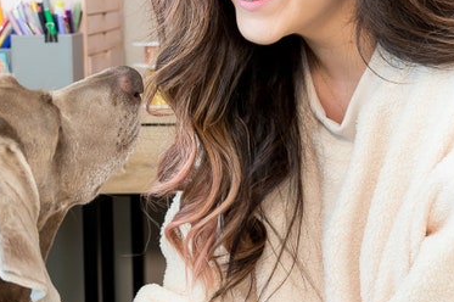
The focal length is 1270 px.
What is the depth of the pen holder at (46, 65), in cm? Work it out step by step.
Opposite edges: (9, 61), (83, 61)
True size: about 11.8 cm
Size in pixels = 83 - 9 = 74 px
Distance = focal length * true size / size in pixels = 1270 * 11.8 / 74 = 202.5 cm
